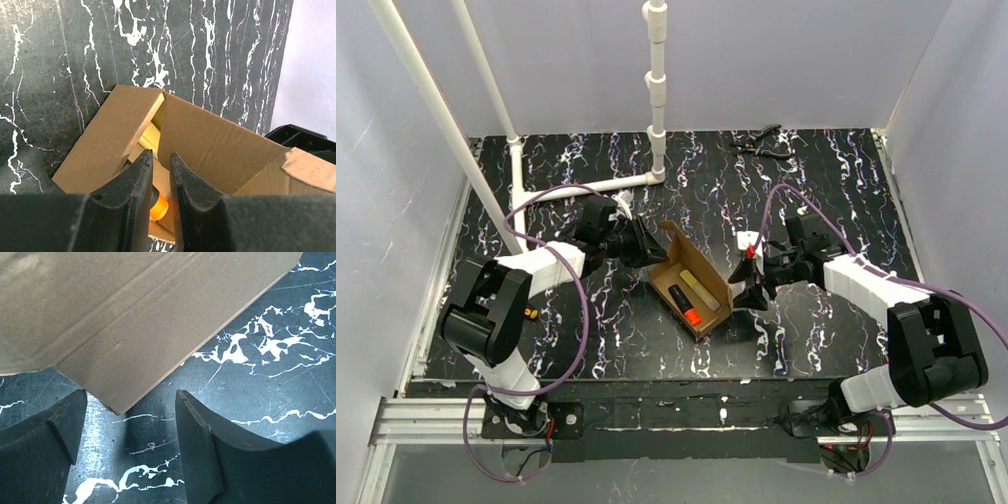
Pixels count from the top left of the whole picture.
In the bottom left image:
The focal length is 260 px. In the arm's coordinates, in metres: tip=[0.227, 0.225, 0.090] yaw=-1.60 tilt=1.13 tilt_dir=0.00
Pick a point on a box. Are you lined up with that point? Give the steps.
Box: pixel (128, 297)
Where the gripper would land if it went straight down: (135, 405)
Error right in the image ≈ 0.004 m
Error up in the image ≈ 0.035 m
Image right, in the arm's axes = (cos(yaw), sin(yaw)) = (cos(-1.60), sin(-1.60)) = (-0.029, -1.000)
Image up, in the arm's axes = (-sin(yaw), cos(yaw)) = (1.000, -0.029)
Move = error right * image right + error up * image up = 0.004 * (-0.029, -1.000) + 0.035 * (1.000, -0.029) = (0.035, -0.005) m
New position = tip + move = (0.227, 0.225) + (0.035, -0.005) = (0.262, 0.220) m
Distance to move = sqrt(0.035^2 + (-0.005)^2) = 0.035 m
Lined up (within 0.02 m)? 0.035 >= 0.02, so no
